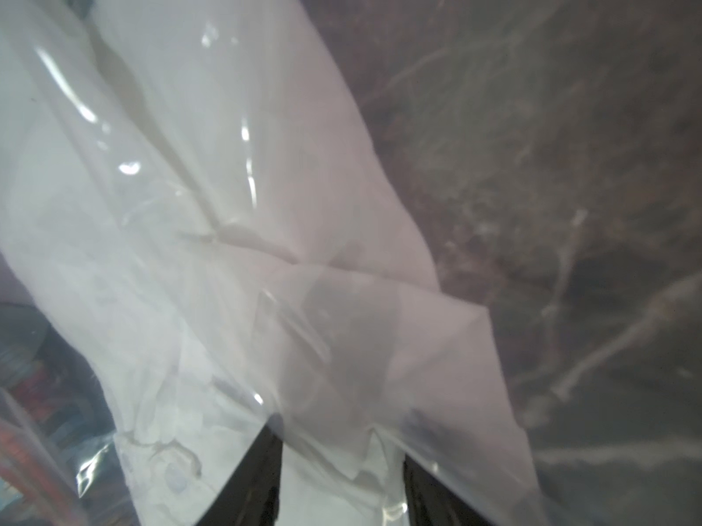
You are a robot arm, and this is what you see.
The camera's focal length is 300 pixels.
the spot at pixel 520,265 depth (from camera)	7.1 centimeters
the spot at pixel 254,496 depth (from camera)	6.4 centimeters
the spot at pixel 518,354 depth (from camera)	7.6 centimeters
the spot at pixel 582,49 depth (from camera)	5.8 centimeters
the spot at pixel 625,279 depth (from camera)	6.4 centimeters
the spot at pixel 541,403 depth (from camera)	7.7 centimeters
